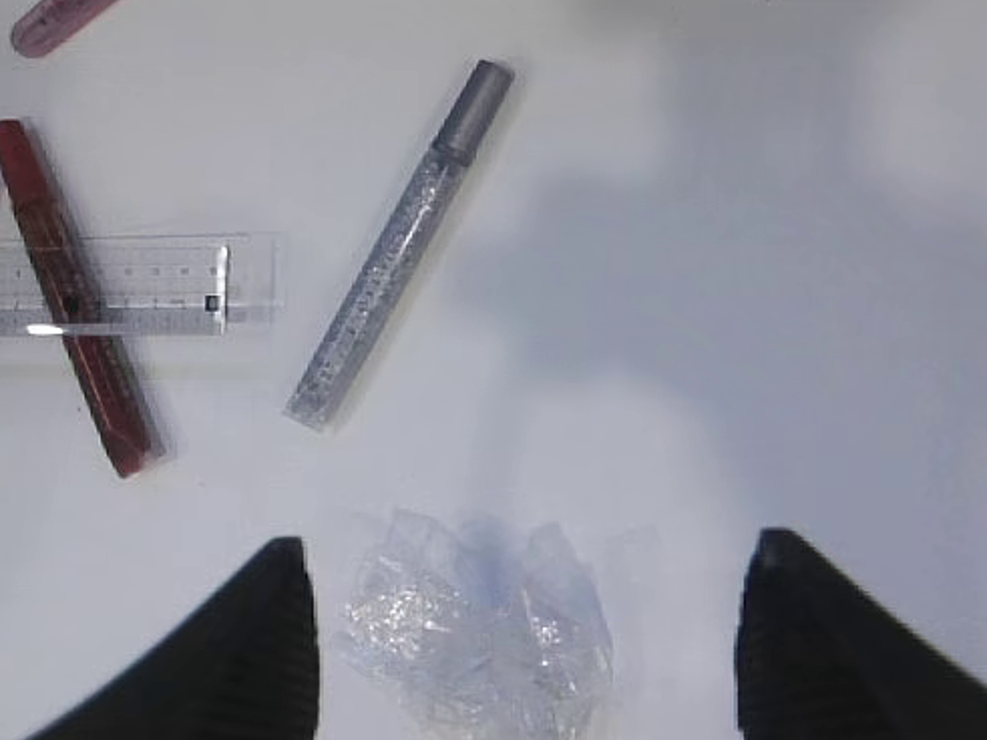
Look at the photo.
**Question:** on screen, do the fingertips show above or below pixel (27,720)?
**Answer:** In the picture, the fingertips are above pixel (27,720).

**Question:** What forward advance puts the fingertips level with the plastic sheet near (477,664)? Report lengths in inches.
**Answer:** Close to 5.5in.

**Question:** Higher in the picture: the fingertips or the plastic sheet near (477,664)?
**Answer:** In the picture, the fingertips appear higher than the plastic sheet near (477,664).

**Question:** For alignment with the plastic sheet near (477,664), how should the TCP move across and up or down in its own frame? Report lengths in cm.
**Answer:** Go 1.1cm left and 14.1cm down.

